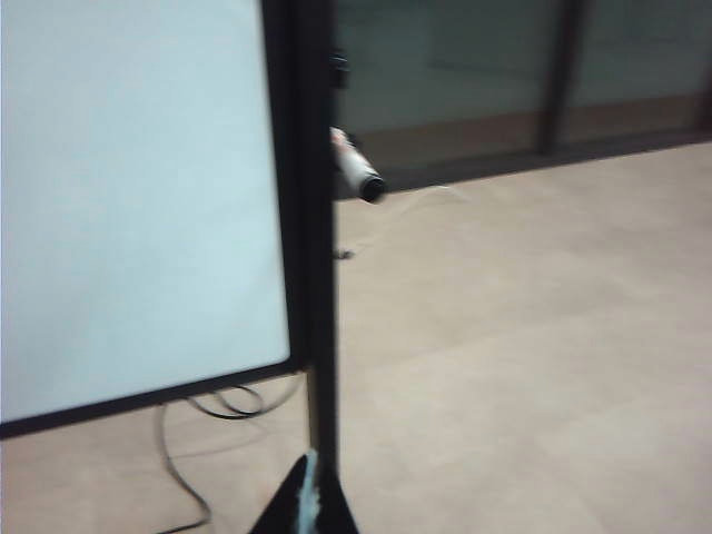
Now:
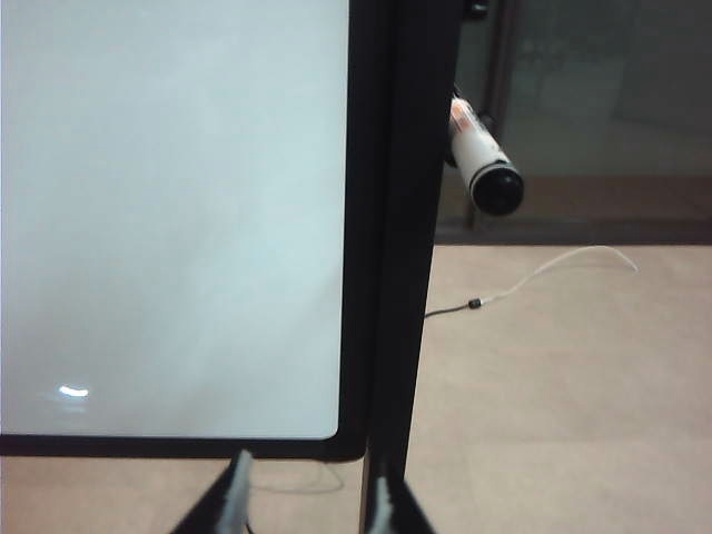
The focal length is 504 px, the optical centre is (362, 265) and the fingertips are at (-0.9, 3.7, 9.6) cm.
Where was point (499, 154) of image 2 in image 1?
[370, 169]
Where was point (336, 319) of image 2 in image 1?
[277, 284]
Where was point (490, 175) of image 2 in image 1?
[368, 184]
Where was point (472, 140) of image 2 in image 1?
[350, 159]
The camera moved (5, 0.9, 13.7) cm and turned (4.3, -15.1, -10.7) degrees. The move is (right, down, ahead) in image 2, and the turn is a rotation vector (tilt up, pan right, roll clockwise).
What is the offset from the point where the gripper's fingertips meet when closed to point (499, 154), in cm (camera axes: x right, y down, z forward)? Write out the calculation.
Match in image 1: (370, 169)
Lens distortion: small
Corrected for the turn = (370, 169) rotated by (-4.3, 15.1, 10.7) degrees = (520, 220)
Shift in y = 220 - 154 = 66 px
Pixels from centre = 220 - 265 = -45 px
Depth = (focal length · move down - pixels from centre · move ahead) / shift = (504 · 0.9 - (-45) · 13.7) / 66 = (453.6 - (-616.5)) / 66 = 1070.1 / 66 = 16.2 cm
Right of the camera = (x - centre x) · depth / focal length = (499 - 362) · 16.2 / 504 = 4.4 cm
Down from the camera = (y - centre y) · depth / focal length = (154 - 265) · 16.2 / 504 = -3.6 cm
Offset = (right, down, depth) - fingertips = (4.4, -3.6, 16.2) - (-0.9, 3.7, 9.6) = (5.3, -7.3, 6.6) cm
Between the fingers? no
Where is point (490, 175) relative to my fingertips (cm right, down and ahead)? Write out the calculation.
Match in image 1: (368, 184)
Lens distortion: small
Corrected for the turn = (368, 184) rotated by (-4.3, 15.1, 10.7) degrees = (515, 235)
Shift in y = 235 - 175 = 60 px
Pixels from centre = 235 - 265 = -30 px
Depth = (focal length · move down - pixels from centre · move ahead) / shift = (504 · 0.9 - (-30) · 13.7) / 60 = (453.6 - (-411)) / 60 = 864.6 / 60 = 14.4 cm
Right of the camera = (x - centre x) · depth / focal length = (490 - 362) · 14.4 / 504 = 3.7 cm
Down from the camera = (y - centre y) · depth / focal length = (175 - 265) · 14.4 / 504 = -2.6 cm
Offset = (right, down, depth) - fingertips = (3.7, -2.6, 14.4) - (-0.9, 3.7, 9.6) = (4.6, -6.3, 4.8) cm
Between the fingers? no
